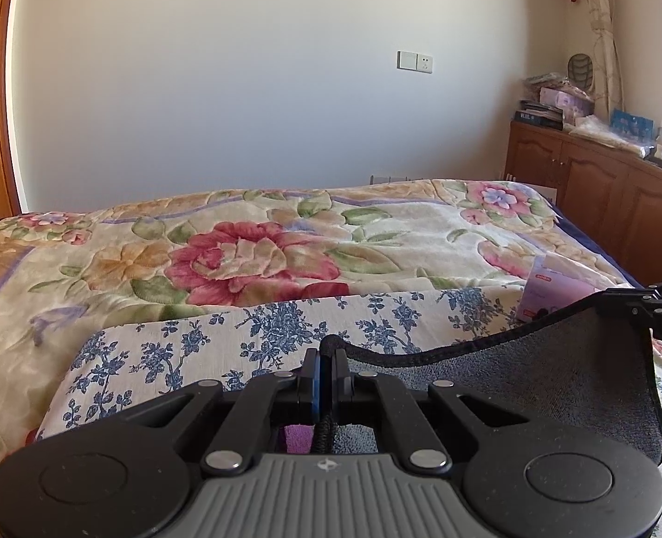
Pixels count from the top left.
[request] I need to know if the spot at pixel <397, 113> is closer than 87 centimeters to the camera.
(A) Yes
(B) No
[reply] B
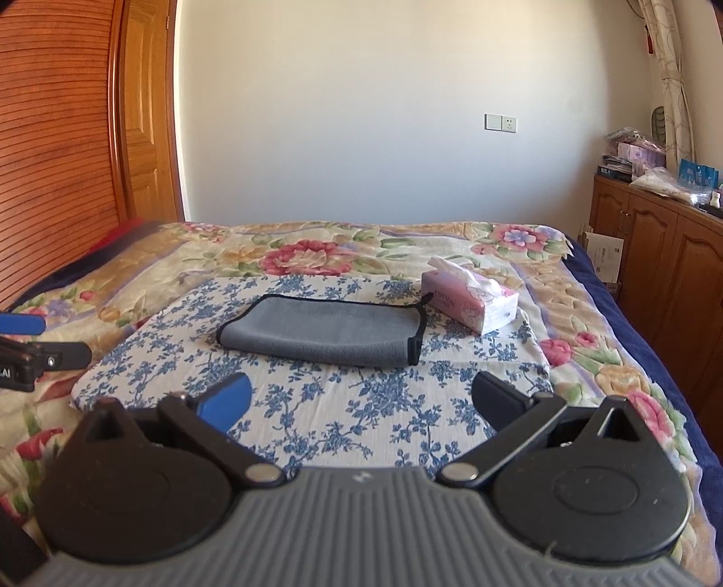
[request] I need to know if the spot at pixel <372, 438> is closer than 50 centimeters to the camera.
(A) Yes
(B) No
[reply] A
